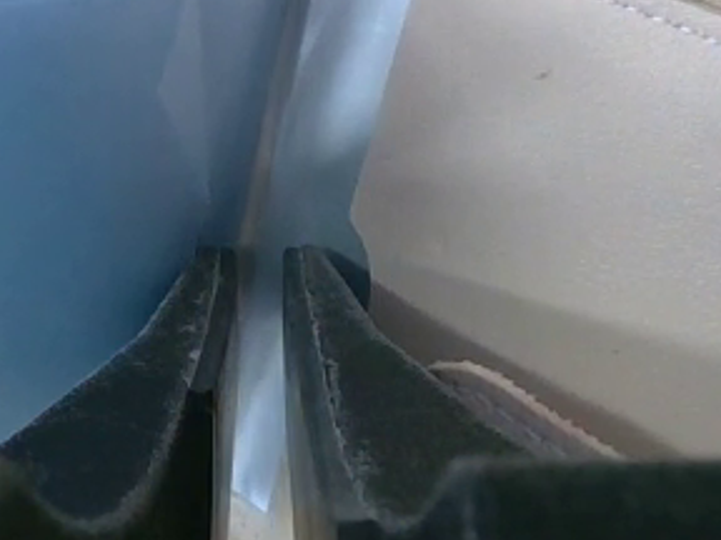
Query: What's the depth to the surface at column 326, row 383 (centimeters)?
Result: 9.7 centimeters
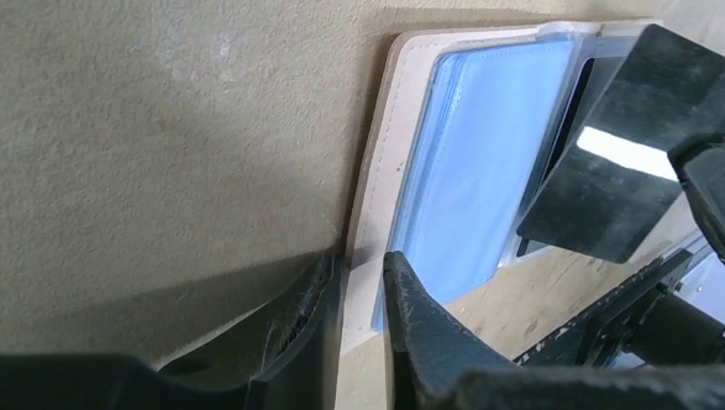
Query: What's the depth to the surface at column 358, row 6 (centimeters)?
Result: 11.4 centimeters
